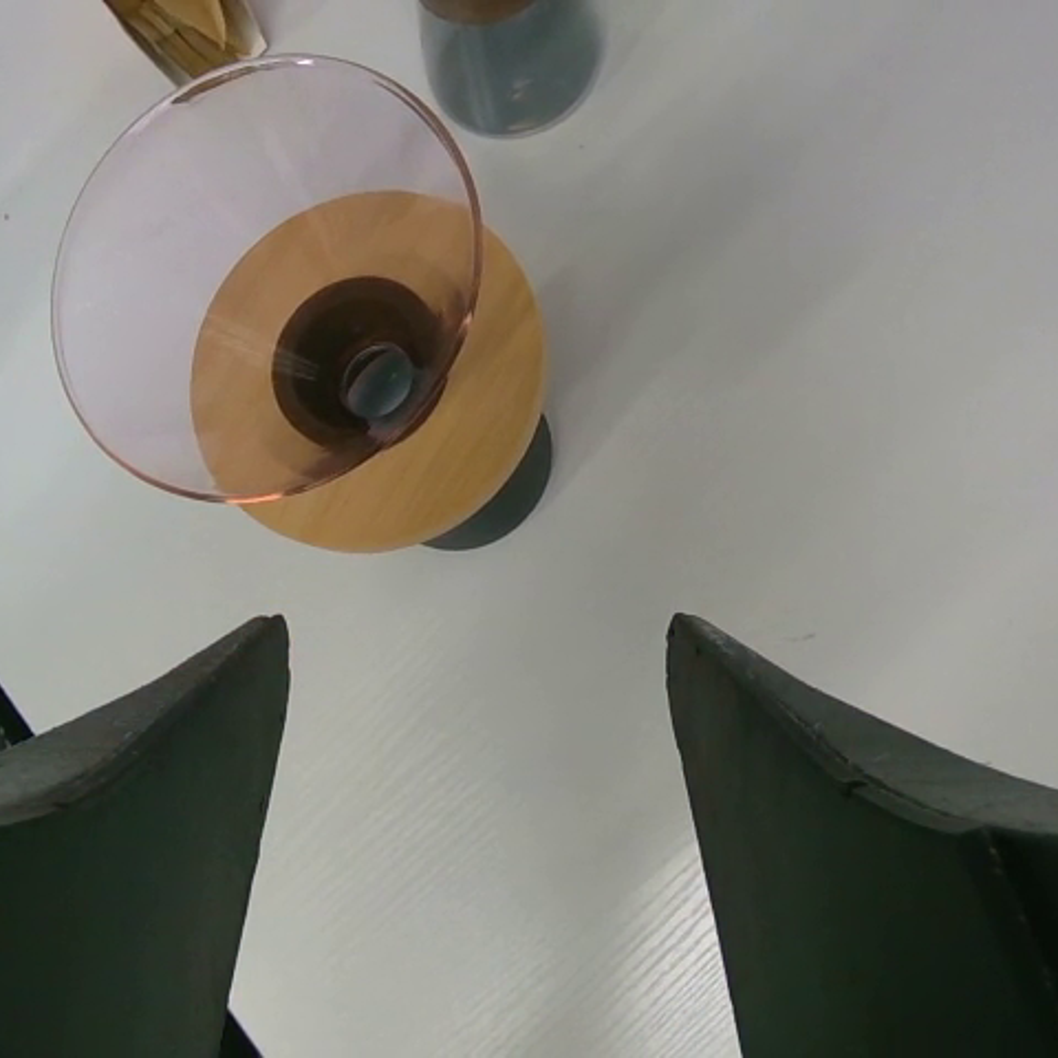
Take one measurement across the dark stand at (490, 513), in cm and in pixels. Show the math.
Actual size ~ 6.4 cm
Edge pixels: (458, 550), (552, 447)
Size in pixels = sqrt((552 - 458)**2 + (550 - 447)**2) = 139 px
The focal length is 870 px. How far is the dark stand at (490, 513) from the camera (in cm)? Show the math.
Distance from the camera = focal length * actual size / size in pixels = 870 * 6.4 / 139 = 40.1 cm
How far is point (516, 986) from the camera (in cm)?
37.4
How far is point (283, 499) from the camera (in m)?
0.277
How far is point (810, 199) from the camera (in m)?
0.396
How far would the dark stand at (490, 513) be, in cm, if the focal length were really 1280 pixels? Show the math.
Distance from the camera = focal length * actual size / size in pixels = 1280 * 6.4 / 139 = 58.9 cm
